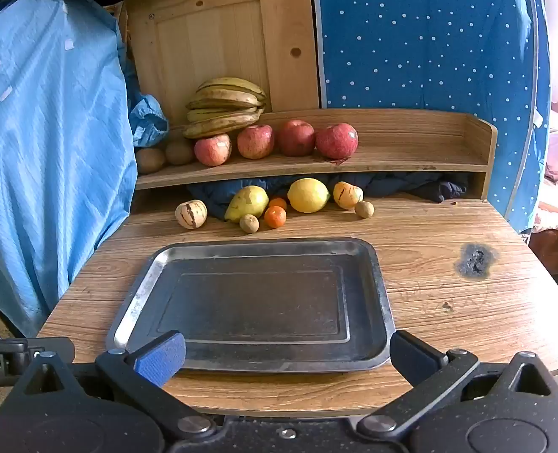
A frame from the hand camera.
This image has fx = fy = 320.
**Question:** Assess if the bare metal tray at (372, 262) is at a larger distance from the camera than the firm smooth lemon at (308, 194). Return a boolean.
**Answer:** False

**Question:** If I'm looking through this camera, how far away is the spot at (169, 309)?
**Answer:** ~0.347 metres.

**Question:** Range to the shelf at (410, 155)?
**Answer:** ~0.506 metres.

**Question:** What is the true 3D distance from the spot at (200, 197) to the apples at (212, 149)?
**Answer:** ~0.089 metres.

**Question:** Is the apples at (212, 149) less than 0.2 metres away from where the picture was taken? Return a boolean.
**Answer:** False

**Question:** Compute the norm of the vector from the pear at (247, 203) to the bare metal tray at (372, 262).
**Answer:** ~0.209 metres.

